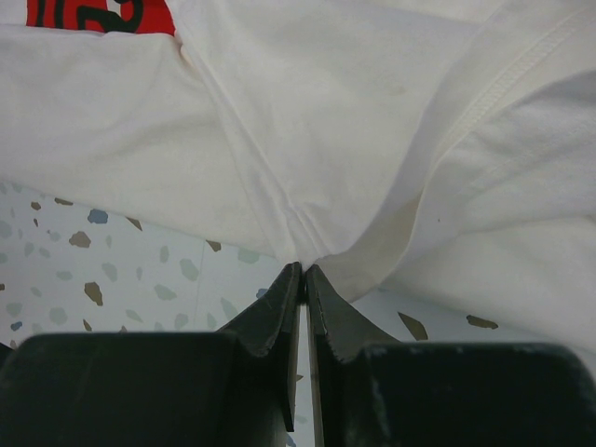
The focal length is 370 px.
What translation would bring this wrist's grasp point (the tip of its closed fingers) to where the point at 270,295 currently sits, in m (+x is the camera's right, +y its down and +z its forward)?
(-0.009, 0.001, -0.043)

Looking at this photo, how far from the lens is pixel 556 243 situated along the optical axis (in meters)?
0.151

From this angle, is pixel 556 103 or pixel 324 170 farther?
pixel 324 170

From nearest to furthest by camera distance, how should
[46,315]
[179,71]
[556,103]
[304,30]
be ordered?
[556,103], [304,30], [179,71], [46,315]

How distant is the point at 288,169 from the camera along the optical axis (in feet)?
0.553

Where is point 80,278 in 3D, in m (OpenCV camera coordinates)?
(-0.161, 0.036, 0.260)

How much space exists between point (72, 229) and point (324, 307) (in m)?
0.233

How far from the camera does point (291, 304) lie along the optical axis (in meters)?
0.101

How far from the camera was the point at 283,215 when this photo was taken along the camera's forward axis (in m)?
0.169

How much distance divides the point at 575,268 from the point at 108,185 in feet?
0.818

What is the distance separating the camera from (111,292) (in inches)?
9.92

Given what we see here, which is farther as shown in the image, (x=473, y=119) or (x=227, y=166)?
(x=227, y=166)

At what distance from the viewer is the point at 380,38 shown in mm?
150

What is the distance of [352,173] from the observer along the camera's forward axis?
16.5 centimetres

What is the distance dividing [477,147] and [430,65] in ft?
0.126

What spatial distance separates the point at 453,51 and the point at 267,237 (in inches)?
4.34

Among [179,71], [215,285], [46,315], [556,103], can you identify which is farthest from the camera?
[46,315]

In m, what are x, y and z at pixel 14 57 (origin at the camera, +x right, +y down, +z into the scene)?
(-0.193, -0.114, 0.240)

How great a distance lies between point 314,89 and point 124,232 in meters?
0.158

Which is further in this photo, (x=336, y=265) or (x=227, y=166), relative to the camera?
(x=227, y=166)

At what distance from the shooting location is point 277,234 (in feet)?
0.561

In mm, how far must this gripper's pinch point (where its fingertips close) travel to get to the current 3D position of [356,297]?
38

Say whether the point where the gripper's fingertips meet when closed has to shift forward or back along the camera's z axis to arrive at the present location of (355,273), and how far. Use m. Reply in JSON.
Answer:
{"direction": "forward", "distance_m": 0.021}

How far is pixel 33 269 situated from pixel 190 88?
20.2cm

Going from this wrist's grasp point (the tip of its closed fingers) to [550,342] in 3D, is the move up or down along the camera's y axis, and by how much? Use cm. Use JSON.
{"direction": "down", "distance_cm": 3.2}

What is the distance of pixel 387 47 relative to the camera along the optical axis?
0.151 metres

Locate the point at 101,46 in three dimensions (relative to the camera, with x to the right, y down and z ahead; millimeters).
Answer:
(-116, -104, 205)
